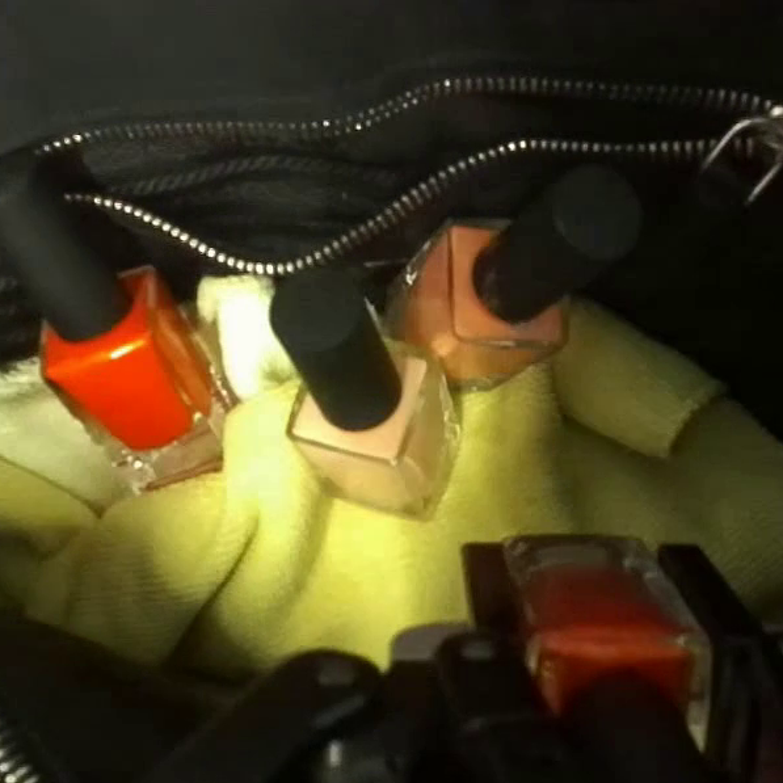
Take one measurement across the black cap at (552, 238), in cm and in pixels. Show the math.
Physical size ≈ 1.6 cm
Edges: (527, 206), (587, 282)
Size in the image = √((587 − 527)² + (282 − 206)²) = 97 px
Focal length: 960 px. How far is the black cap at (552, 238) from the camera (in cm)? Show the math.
Distance = focal length × physical size ÷ size in the image = 960 × 1.6 ÷ 97 = 15.8 cm
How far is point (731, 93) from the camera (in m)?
0.165
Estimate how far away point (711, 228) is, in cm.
18.5
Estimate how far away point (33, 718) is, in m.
0.147
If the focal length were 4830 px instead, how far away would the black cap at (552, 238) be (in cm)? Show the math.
Distance = focal length × physical size ÷ size in the image = 4830 × 1.6 ÷ 97 = 79.7 cm
